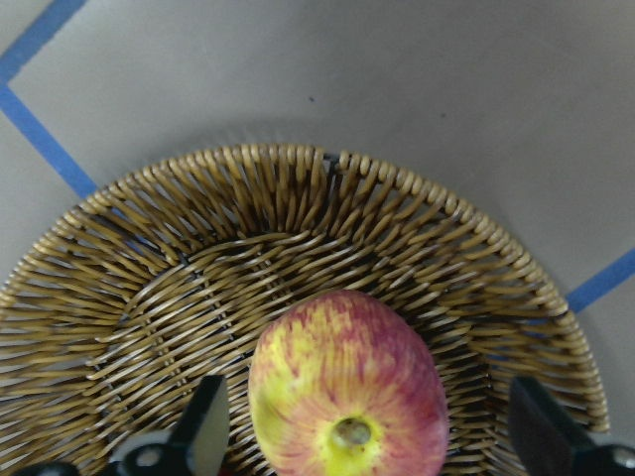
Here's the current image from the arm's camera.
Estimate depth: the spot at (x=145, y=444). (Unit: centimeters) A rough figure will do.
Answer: Around 18 cm.
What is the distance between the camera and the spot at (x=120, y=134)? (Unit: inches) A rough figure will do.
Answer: Approximately 7 in.
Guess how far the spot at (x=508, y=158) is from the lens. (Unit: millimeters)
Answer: Maybe 178 mm.
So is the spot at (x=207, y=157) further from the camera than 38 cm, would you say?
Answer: No.
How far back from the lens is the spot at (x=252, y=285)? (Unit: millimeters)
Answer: Somewhere near 177 mm.
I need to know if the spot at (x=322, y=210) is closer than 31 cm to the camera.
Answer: Yes.
